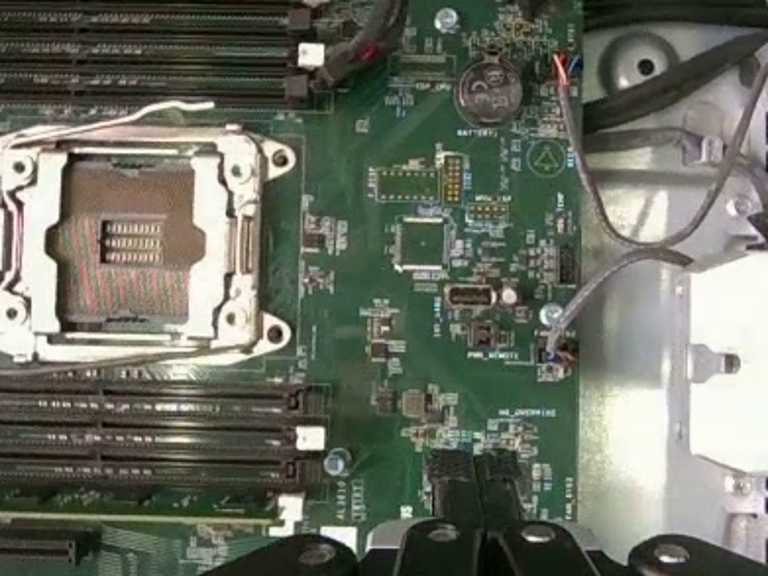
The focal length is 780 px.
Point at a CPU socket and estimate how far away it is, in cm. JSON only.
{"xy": [128, 217], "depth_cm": 24.6}
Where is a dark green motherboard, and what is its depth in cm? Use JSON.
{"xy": [10, 496], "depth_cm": 24.1}
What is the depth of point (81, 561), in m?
0.24
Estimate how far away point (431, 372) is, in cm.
24.6
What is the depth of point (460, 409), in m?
0.24
